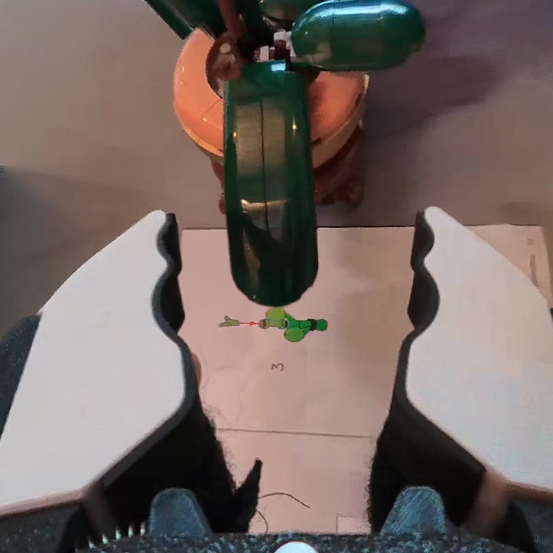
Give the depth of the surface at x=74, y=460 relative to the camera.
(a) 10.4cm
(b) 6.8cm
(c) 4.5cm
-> b
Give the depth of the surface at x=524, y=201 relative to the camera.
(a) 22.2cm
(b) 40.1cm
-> a
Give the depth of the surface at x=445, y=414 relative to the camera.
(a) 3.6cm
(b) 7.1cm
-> b
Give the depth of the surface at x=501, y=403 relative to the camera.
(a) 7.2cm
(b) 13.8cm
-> a
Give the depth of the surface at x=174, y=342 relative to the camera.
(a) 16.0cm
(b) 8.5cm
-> b
